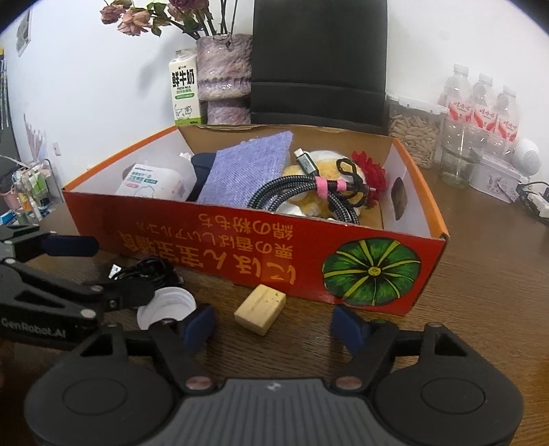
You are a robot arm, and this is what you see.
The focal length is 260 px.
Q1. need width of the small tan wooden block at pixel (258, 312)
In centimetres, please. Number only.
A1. 2.3

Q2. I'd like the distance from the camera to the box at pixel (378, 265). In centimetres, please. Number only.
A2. 13.9

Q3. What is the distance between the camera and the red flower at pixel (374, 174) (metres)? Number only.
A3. 0.254

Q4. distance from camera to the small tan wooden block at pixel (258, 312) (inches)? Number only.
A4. 6.2

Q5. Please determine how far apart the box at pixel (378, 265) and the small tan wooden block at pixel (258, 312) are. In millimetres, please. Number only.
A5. 79

